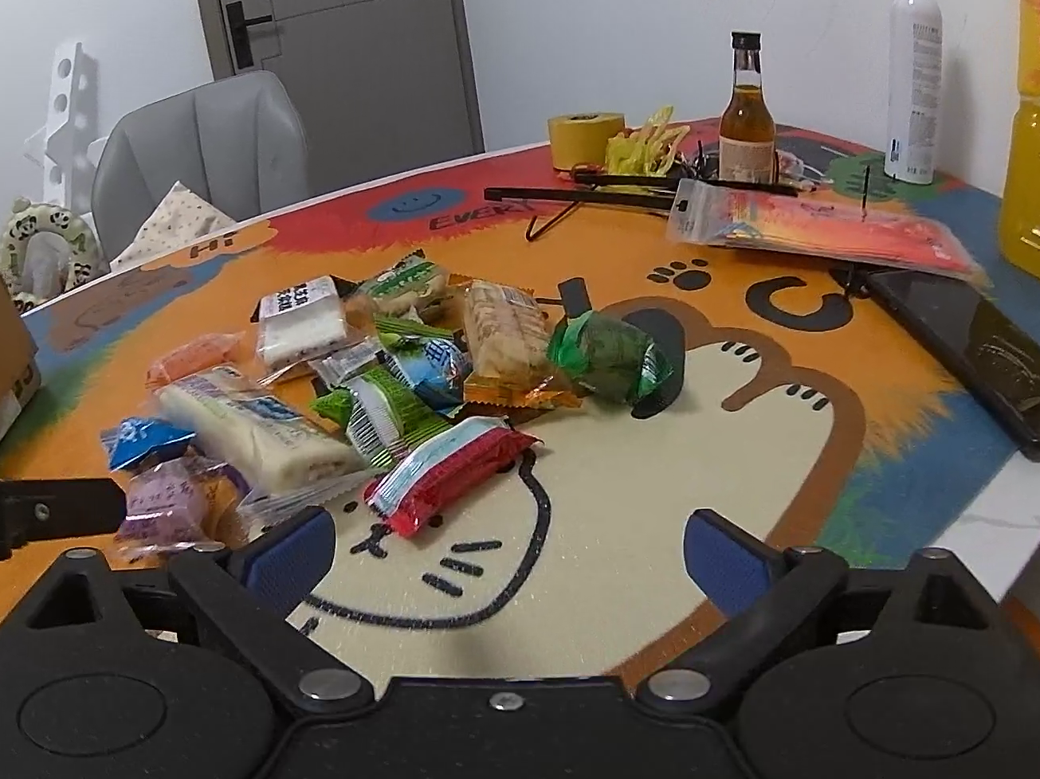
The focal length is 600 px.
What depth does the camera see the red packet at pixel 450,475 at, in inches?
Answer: Around 9 in.
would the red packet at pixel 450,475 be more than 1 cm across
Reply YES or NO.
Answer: YES.
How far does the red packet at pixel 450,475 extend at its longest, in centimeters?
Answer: Around 6 cm.
